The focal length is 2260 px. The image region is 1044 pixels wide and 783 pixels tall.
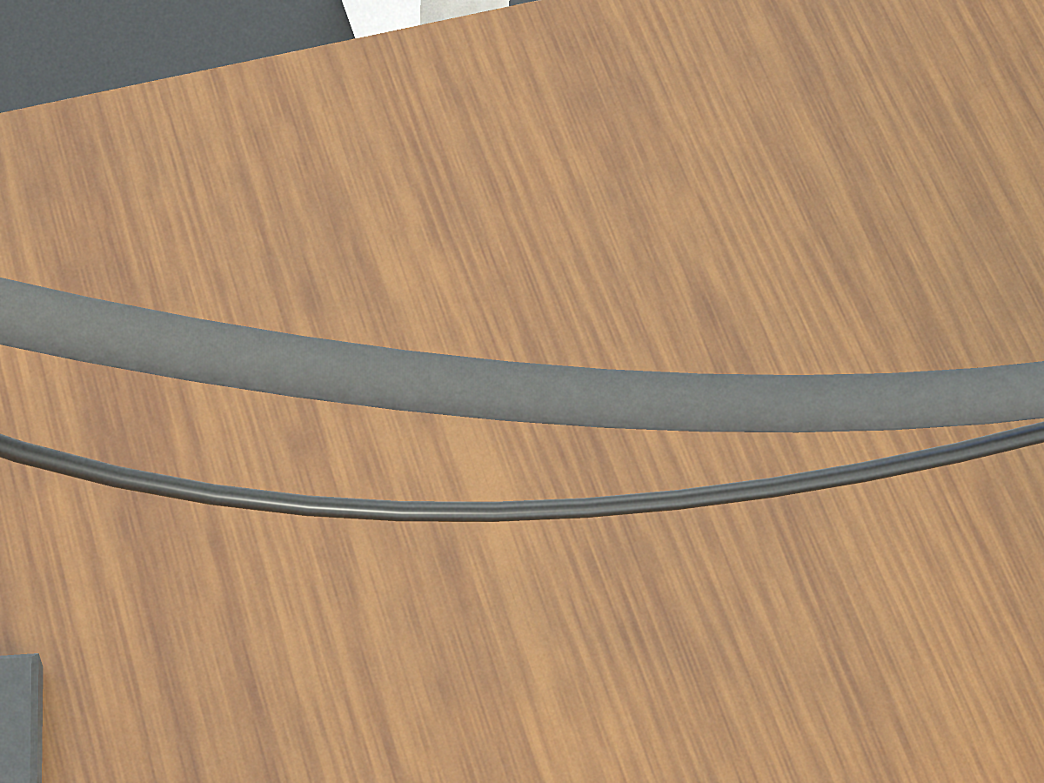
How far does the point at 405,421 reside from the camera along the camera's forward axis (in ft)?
2.62

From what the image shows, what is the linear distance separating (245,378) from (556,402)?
7.0 centimetres

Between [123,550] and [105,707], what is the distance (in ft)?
0.19

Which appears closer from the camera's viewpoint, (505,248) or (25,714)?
(25,714)

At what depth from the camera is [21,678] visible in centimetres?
72.6

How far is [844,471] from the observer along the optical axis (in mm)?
551

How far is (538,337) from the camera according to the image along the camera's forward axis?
0.82 metres

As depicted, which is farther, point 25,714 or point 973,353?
point 973,353

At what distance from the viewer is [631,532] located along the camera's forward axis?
2.566 ft

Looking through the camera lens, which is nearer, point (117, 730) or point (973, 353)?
point (117, 730)

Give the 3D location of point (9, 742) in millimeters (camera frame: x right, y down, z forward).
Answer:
(-162, 111, 715)

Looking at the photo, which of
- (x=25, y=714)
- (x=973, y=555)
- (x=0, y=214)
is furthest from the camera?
(x=0, y=214)

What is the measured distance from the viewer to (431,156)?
0.86m

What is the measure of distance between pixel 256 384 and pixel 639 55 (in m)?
0.45

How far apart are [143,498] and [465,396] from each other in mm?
311

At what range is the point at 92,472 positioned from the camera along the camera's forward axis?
1.683ft

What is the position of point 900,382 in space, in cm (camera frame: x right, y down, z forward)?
(8.7, -0.2, 51.9)

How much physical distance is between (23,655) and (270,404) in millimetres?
129

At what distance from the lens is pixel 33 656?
73.1 centimetres

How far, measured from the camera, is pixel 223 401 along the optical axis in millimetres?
800

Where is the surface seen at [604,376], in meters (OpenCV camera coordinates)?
(0.018, -0.003, 0.505)

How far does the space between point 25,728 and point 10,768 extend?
0.55 inches

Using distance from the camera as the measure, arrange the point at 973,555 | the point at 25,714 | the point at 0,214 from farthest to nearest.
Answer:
the point at 0,214
the point at 973,555
the point at 25,714
